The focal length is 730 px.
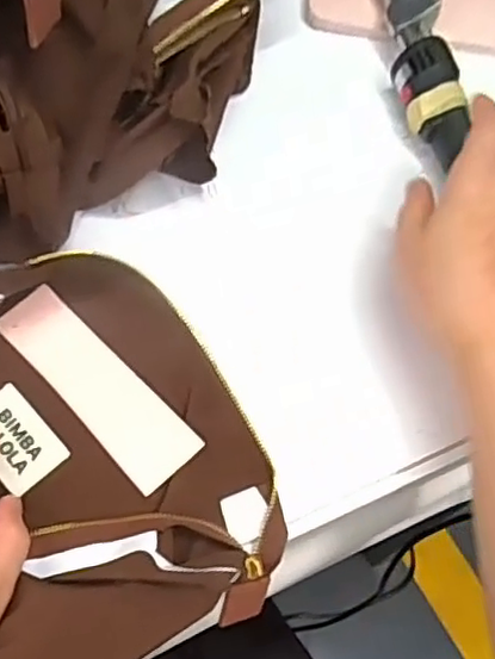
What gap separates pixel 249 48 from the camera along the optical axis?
1.861 feet

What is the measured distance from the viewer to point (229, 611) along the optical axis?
39.2cm

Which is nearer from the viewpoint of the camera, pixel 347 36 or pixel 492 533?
pixel 492 533

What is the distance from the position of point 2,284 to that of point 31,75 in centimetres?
11.8

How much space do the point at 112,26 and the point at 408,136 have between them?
0.718ft

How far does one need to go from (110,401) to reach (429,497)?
23.9cm

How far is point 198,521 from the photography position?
0.391 metres

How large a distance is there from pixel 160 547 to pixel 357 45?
40.7 centimetres

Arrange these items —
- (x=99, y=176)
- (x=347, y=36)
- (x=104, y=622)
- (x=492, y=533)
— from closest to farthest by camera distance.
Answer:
(x=104, y=622)
(x=492, y=533)
(x=99, y=176)
(x=347, y=36)

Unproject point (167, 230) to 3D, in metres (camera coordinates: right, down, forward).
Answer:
(-0.055, -0.062, 0.507)

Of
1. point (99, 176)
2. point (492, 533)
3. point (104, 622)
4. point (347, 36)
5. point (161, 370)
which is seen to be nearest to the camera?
point (104, 622)

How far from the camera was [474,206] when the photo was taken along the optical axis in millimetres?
433

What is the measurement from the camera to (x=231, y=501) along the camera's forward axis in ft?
1.356

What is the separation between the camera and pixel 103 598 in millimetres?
351

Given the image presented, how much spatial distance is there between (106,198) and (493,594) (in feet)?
1.080

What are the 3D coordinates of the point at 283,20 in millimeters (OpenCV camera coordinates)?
(21, -221, 619)

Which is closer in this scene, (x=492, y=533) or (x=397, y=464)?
(x=492, y=533)

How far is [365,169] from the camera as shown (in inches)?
21.67

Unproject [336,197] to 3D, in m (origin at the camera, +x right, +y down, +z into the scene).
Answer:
(0.055, -0.082, 0.531)

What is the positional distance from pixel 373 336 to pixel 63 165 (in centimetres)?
21.9

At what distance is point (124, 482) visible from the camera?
40.7cm

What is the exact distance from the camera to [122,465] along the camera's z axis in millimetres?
412
